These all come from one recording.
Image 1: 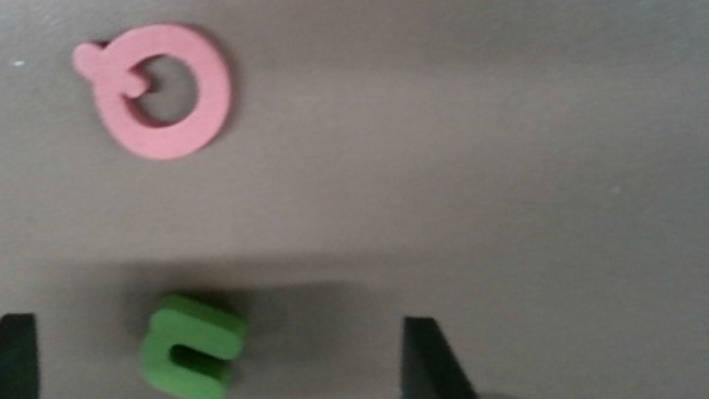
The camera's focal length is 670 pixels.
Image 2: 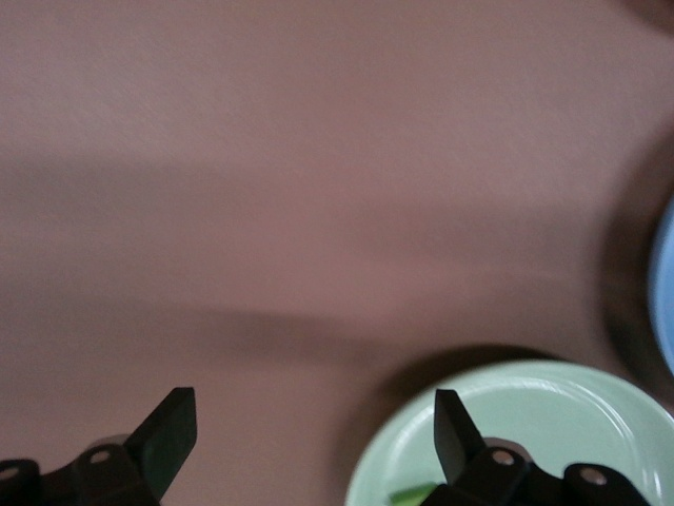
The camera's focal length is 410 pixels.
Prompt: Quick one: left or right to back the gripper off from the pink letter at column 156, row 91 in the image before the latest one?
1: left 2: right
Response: 2: right

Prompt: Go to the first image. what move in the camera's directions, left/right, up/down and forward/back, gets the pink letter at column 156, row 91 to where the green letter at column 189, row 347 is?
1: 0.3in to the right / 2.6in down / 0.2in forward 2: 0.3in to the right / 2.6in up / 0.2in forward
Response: 1: 0.3in to the right / 2.6in down / 0.2in forward

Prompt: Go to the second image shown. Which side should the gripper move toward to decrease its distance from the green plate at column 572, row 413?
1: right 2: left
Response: 1: right

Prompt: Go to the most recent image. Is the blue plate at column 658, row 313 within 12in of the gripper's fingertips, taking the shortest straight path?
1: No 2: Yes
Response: 2: Yes

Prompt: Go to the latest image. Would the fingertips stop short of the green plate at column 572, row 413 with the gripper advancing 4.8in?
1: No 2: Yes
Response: 1: No

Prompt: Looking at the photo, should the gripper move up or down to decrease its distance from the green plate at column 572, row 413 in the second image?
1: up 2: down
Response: 2: down

